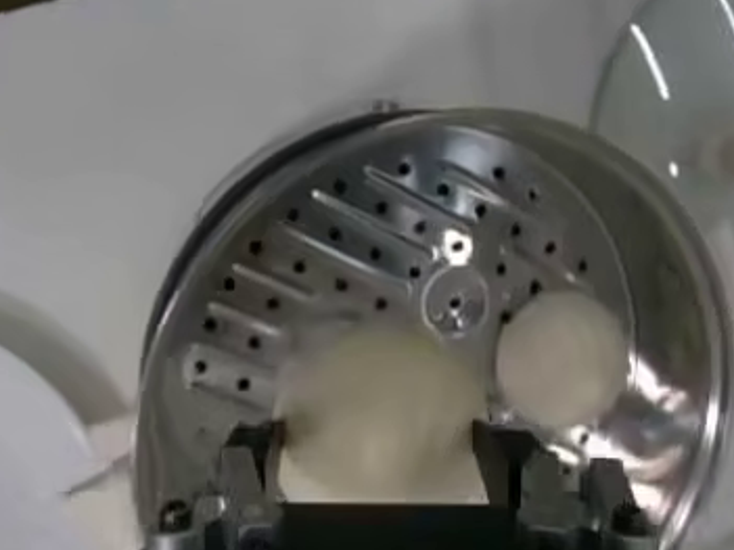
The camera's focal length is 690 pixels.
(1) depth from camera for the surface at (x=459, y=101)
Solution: 51.6 centimeters from the camera.
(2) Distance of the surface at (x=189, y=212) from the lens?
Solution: 47.8 centimeters or so.
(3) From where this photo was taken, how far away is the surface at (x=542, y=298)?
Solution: It's roughly 38.8 centimeters from the lens.
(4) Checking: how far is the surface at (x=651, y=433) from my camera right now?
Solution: About 39.6 centimeters from the camera.
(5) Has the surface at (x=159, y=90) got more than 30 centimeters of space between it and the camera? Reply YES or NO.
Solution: YES
